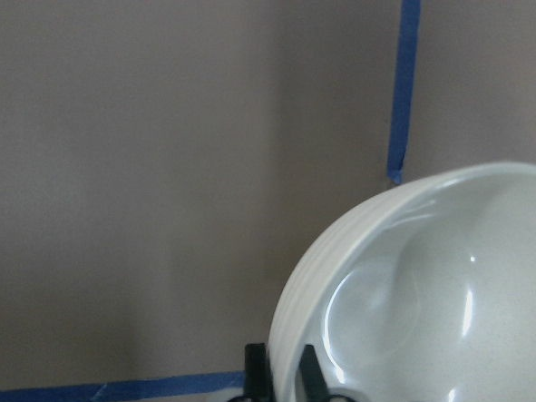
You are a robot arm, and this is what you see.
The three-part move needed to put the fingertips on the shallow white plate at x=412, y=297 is 6.9 cm to the right, 1.3 cm up and 5.3 cm forward.
